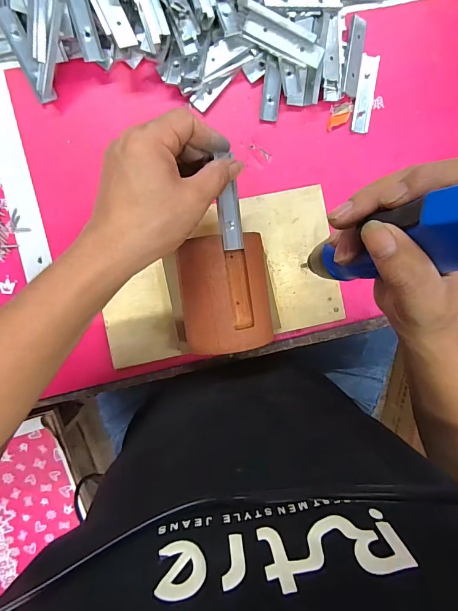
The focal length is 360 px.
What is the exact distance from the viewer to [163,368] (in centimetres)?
39.2

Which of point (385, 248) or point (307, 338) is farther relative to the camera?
point (307, 338)

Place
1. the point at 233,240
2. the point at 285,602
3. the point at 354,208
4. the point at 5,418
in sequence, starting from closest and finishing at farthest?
the point at 285,602 < the point at 354,208 < the point at 5,418 < the point at 233,240

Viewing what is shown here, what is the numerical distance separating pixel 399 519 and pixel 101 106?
420mm

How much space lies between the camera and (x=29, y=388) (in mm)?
252

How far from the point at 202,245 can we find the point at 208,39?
21.3 cm

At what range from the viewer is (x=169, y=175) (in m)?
0.230

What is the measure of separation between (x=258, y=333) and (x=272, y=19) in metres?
0.289

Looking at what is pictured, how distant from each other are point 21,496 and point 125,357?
1.528 ft

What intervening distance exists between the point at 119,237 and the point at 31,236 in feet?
0.660

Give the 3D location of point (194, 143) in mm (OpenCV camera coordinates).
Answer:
(-25, -121, 264)

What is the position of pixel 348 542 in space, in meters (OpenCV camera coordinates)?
(0.059, 0.116, 0.181)

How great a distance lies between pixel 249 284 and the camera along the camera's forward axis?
303mm

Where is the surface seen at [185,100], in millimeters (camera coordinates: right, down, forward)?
(-43, -209, 360)

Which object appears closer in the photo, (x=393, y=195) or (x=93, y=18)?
(x=393, y=195)

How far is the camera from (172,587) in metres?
0.170

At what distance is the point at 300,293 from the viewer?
1.242 ft

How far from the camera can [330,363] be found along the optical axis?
18.45 inches

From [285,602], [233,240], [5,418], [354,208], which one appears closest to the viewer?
[285,602]

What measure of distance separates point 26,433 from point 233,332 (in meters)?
0.541

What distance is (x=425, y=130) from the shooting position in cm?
37.4

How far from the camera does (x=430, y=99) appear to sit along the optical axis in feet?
1.215
